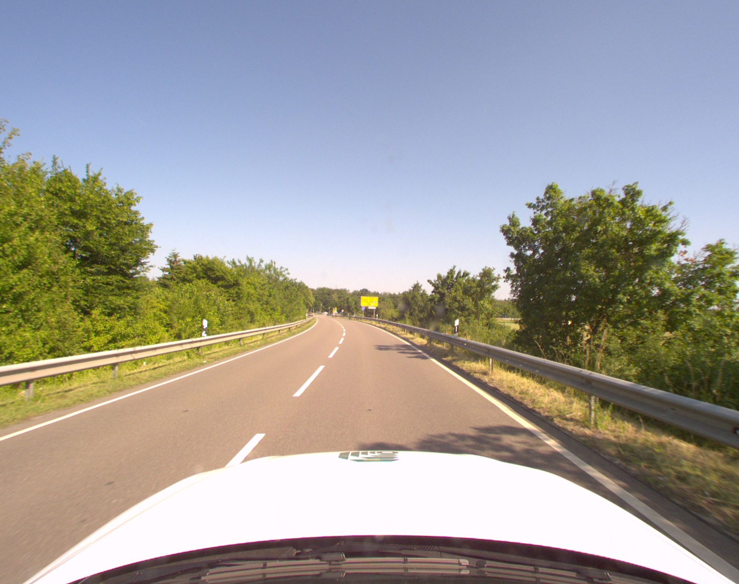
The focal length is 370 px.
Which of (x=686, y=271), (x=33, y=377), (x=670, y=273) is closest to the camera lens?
(x=33, y=377)

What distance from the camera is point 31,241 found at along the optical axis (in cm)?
858

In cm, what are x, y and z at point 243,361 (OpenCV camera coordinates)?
(-411, 224, 1178)

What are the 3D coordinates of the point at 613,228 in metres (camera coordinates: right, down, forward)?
(6.18, -1.57, 9.51)

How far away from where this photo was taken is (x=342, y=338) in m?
21.8

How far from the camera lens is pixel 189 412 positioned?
5602mm

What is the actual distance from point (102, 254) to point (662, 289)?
50.0ft

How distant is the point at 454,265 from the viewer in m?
31.9

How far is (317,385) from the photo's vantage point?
7.55 m

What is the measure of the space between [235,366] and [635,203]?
10.9 metres

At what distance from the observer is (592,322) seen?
452 inches

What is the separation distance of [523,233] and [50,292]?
14713 millimetres

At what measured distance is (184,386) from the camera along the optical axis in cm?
771

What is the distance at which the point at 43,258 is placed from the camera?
30.0 feet

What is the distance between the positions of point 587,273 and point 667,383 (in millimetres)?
3028

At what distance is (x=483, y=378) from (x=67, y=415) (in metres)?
7.71

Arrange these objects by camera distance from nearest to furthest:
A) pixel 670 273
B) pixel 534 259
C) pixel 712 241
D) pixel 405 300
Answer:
1. pixel 712 241
2. pixel 670 273
3. pixel 534 259
4. pixel 405 300

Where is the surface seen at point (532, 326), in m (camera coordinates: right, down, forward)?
(5.33, 1.12, 12.01)

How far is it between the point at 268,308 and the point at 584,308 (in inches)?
1101

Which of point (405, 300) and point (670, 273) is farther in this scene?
point (405, 300)

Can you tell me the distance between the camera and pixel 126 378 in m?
8.09

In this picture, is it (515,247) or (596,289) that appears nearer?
(596,289)

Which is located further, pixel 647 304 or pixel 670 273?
pixel 670 273
